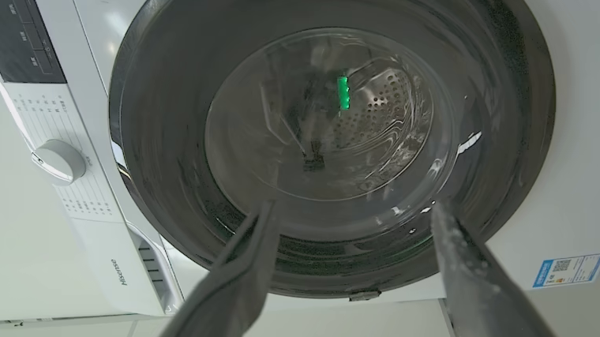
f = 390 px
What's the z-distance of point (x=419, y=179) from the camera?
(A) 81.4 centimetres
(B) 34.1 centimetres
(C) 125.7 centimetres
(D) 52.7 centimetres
D

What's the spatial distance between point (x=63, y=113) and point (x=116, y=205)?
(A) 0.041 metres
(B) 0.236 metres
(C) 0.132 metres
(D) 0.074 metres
C

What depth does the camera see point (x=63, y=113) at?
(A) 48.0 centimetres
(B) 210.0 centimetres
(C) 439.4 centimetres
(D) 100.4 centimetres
A

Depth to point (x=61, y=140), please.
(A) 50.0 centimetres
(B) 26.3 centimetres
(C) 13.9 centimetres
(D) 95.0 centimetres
A

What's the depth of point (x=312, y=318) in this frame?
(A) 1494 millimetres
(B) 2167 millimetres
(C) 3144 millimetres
A

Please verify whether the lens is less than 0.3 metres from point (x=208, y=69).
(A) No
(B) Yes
A

